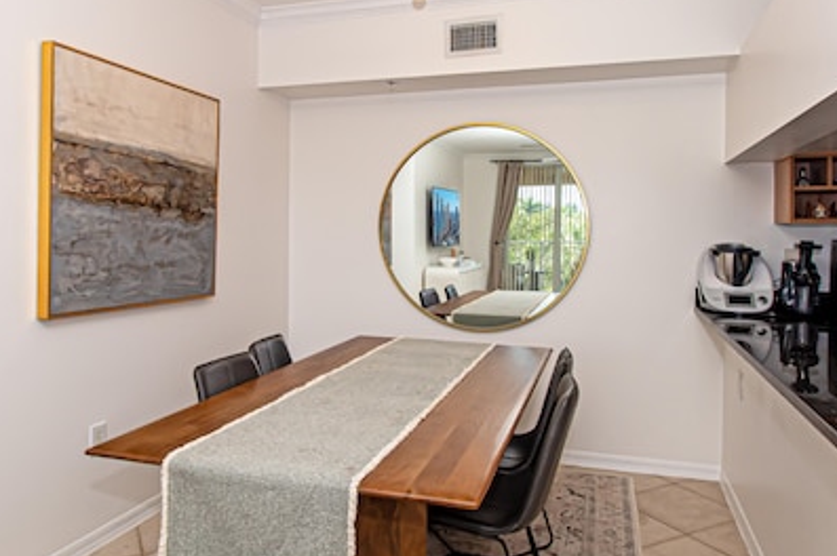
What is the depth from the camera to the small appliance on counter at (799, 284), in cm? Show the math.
Edges: (805, 240), (797, 316)
Real span parallel to the image plane ~ 38.2 cm
Span in pixels = sqrt((805 - 797)**2 + (316 - 240)**2) = 76 px
Focal length ~ 610 px
Depth = focal length * real span / span in pixels = 610 * 38.2 / 76 = 306.6 cm
